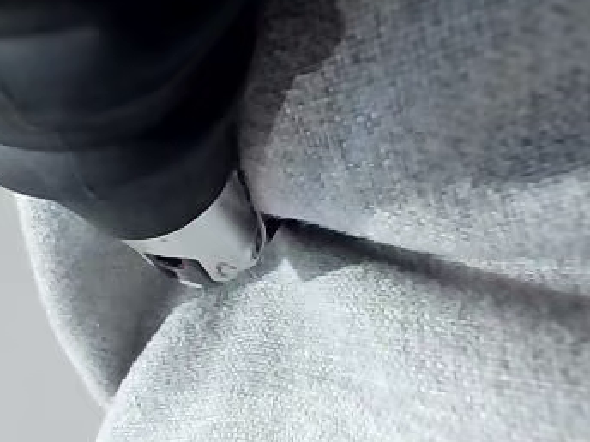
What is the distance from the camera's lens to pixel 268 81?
6.5 centimetres

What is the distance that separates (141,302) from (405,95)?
0.283 feet

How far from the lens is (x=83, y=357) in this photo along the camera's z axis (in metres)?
0.124

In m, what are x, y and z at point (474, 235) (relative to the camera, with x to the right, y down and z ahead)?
(0.022, 0.002, 0.068)

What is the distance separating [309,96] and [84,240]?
69 mm

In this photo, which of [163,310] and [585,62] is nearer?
[585,62]

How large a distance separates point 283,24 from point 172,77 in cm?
1.6

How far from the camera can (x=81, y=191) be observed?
66 millimetres

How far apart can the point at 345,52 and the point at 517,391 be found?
47mm

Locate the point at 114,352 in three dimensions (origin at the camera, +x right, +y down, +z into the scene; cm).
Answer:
(-4.4, 3.2, 12.4)

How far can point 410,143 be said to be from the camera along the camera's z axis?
64mm

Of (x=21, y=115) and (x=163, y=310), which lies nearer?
(x=21, y=115)

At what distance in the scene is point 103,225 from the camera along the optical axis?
0.077m

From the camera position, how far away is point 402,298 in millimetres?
78

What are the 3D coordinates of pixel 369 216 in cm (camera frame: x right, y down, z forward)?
(1.0, -0.1, 7.1)

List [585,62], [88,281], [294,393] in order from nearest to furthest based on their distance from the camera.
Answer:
[585,62] → [294,393] → [88,281]

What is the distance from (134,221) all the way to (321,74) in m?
0.035

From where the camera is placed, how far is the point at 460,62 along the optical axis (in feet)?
0.189

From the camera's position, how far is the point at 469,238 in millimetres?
69

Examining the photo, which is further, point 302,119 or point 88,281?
point 88,281

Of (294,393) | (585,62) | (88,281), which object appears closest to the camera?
(585,62)

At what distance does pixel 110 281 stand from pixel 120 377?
0.025m

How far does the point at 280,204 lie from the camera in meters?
0.085
